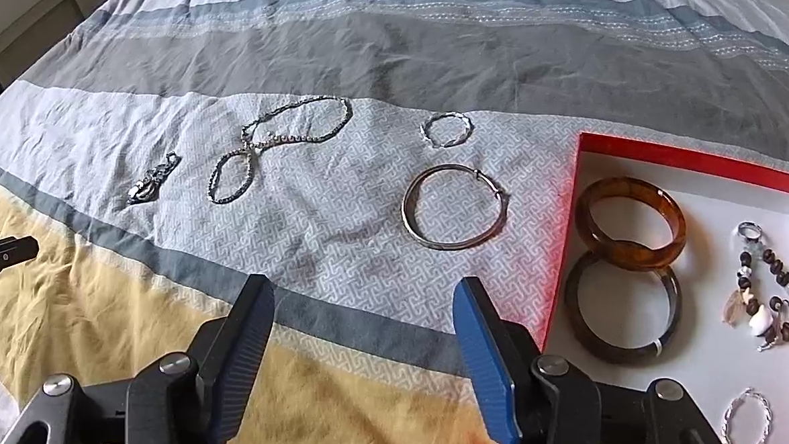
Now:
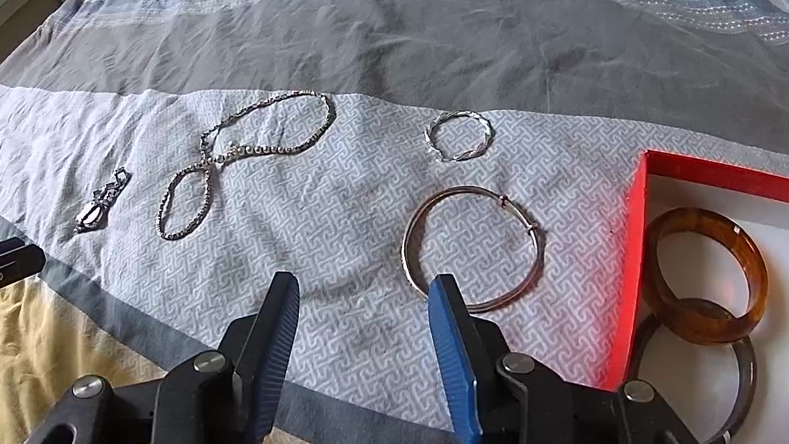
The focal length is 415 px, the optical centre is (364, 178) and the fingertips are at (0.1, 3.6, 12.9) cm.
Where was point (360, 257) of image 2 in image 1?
[371, 212]
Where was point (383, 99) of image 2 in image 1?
[388, 103]
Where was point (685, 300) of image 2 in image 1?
[617, 241]
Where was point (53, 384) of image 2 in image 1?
[106, 323]
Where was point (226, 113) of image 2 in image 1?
[262, 112]
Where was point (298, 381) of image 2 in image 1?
[324, 298]
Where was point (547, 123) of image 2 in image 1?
[513, 120]
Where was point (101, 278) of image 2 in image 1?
[154, 237]
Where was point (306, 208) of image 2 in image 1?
[330, 179]
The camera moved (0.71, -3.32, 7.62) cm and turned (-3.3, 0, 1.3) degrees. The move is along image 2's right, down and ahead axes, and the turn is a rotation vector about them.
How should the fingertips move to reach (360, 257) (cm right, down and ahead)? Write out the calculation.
Same point in image 1: (371, 212)
Lens distortion: small
With the camera's turn undone = (371, 212) rotated by (3.3, 0, -1.3) degrees = (371, 188)
Parallax in y = 188 - 257 = -69 px
Pixels from centre = 188 - 178 = 10 px
Depth = (focal length * move down - pixels from centre * move ahead) / parallax = (415 * (-3.32) - 10 * 7.62) / (-69) = (-1377.8 - 76.2) / (-69) = -1454 / (-69) = 21.1 cm
Right of the camera = (x - centre x) * depth / focal length = (360 - 364) * 21.1 / 415 = -0.2 cm
Down from the camera = (y - centre y) * depth / focal length = (257 - 178) * 21.1 / 415 = 4.0 cm
Offset = (right, down, depth) - fingertips = (-0.2, 4.0, 21.1) - (0.1, 3.6, 12.9) = (-0.3, 0.4, 8.2) cm
Between the fingers? no
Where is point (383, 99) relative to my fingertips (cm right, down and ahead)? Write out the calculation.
Same point in image 1: (388, 103)
Lens distortion: small
With the camera's turn undone = (388, 103) rotated by (3.3, 0, -1.3) degrees = (386, 77)
Parallax in y = 77 - 99 = -22 px
Pixels from centre = 77 - 178 = -101 px
Depth = (focal length * move down - pixels from centre * move ahead) / parallax = (415 * (-3.32) - (-101) * 7.62) / (-22) = (-1377.8 - (-769.62)) / (-22) = -608.18 / (-22) = 27.6 cm
Right of the camera = (x - centre x) * depth / focal length = (383 - 364) * 27.6 / 415 = 1.3 cm
Down from the camera = (y - centre y) * depth / focal length = (99 - 178) * 27.6 / 415 = -5.3 cm
Offset = (right, down, depth) - fingertips = (1.3, -5.3, 27.6) - (0.1, 3.6, 12.9) = (1.2, -8.9, 14.7) cm
Between the fingers? no
